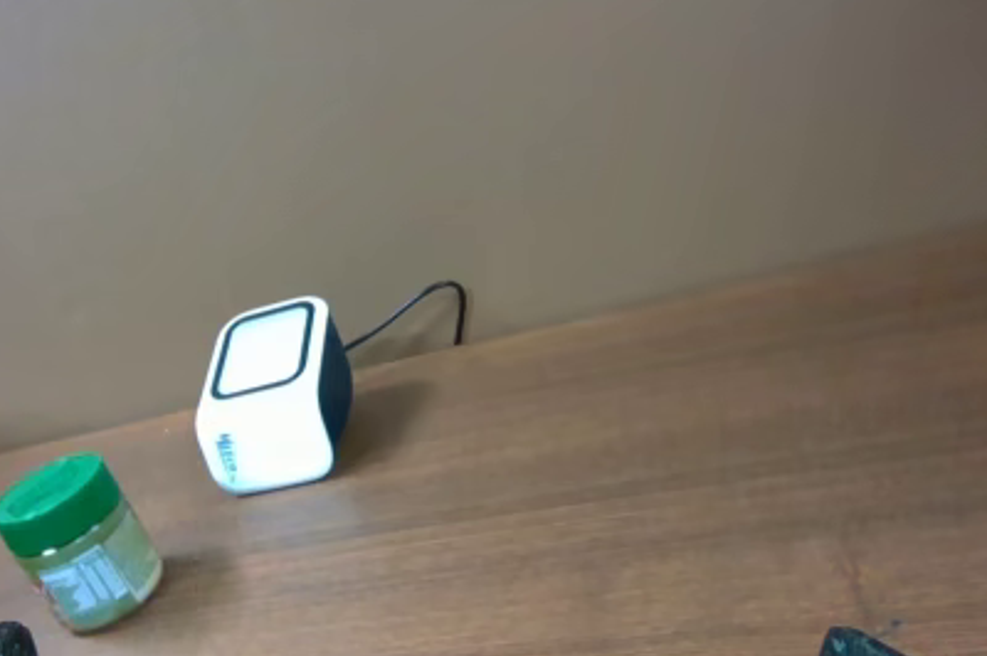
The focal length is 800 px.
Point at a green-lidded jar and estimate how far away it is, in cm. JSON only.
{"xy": [80, 541], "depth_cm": 43.1}
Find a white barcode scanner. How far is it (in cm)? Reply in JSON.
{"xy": [272, 393], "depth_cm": 51.6}
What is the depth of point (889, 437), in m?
0.389
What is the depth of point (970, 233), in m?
0.544
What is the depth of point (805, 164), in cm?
55.2
